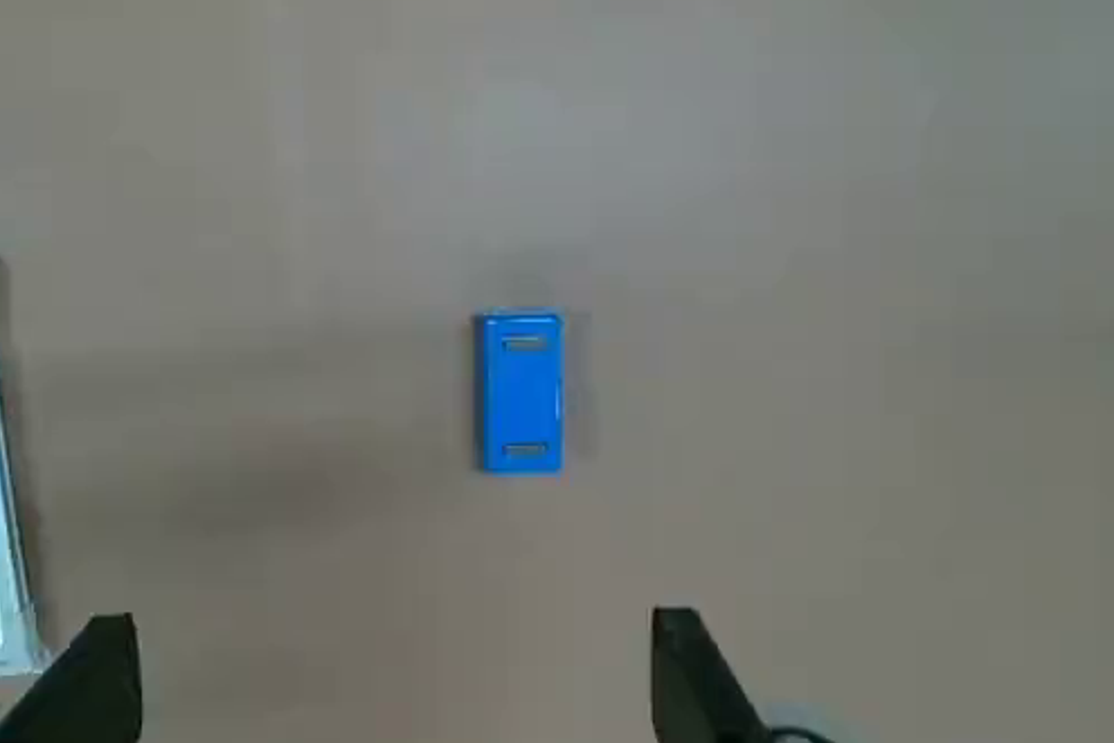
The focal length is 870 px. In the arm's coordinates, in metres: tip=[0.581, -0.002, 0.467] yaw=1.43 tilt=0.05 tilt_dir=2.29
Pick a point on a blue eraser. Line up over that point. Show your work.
Blue eraser: pixel (520, 345)
Going straight down, the gripper lands at: (418, 339)
Offset right in the picture ≈ 0.069 m
Offset up in the picture ≈ -0.001 m
Picture right, in the arm's axes = (cos(yaw), sin(yaw)) = (cos(1.43), sin(1.43)) = (0.140, 0.990)
Picture up, in the arm's axes = (-sin(yaw), cos(yaw)) = (-0.990, 0.140)
Move = offset right · picture right + offset up · picture up = 0.069 · (0.140, 0.990) + (-0.001) · (-0.990, 0.140) = (0.011, 0.068) m
Goal = tip + move = (0.581, -0.002) + (0.011, 0.068) = (0.592, 0.066) m
Distance to move = √(0.011² + 0.068²) = 0.069 m
Already lined up (within 0.02 m)? 0.069 ≥ 0.02, so no
